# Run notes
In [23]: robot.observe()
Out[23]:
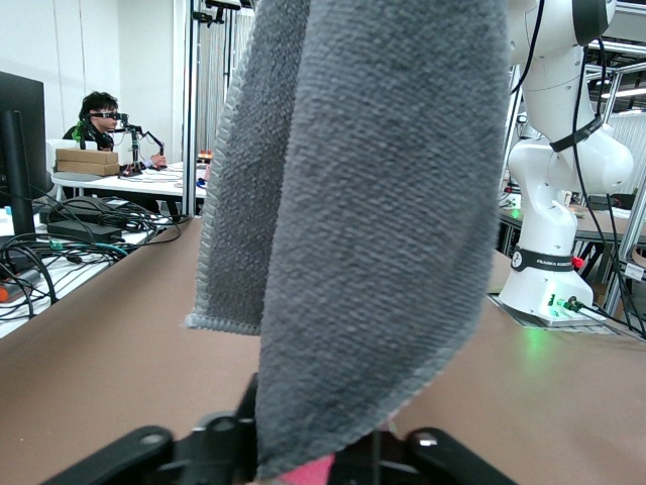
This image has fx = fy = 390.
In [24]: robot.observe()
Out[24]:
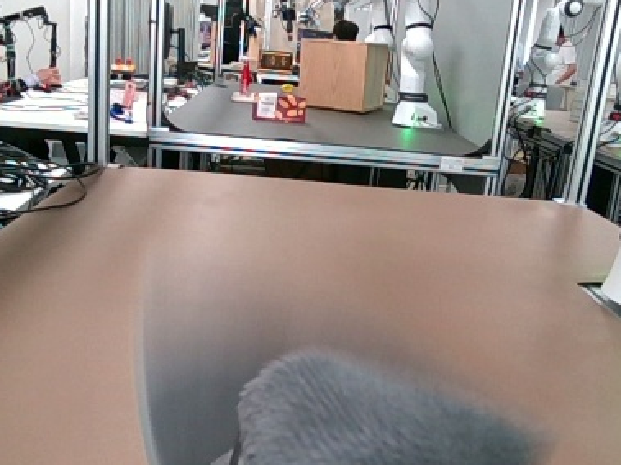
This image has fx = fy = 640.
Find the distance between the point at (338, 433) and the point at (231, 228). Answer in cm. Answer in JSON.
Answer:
{"estimate_cm": 101.5}
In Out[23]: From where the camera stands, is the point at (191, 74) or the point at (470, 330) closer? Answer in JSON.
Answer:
{"estimate": "point at (470, 330)"}
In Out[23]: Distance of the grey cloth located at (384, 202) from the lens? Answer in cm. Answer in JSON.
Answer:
{"estimate_cm": 10.3}
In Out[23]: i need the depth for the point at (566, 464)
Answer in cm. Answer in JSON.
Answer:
{"estimate_cm": 45.4}
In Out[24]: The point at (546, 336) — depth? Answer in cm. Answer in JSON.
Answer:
{"estimate_cm": 79.7}
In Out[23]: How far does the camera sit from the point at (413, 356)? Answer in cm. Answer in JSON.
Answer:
{"estimate_cm": 10.7}
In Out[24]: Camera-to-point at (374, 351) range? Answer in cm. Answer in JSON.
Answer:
{"estimate_cm": 72.0}
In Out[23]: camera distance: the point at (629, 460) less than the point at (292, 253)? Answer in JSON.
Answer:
{"estimate": false}
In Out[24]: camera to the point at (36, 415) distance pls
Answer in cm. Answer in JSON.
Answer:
{"estimate_cm": 55.5}
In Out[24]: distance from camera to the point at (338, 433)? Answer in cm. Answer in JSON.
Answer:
{"estimate_cm": 12.3}
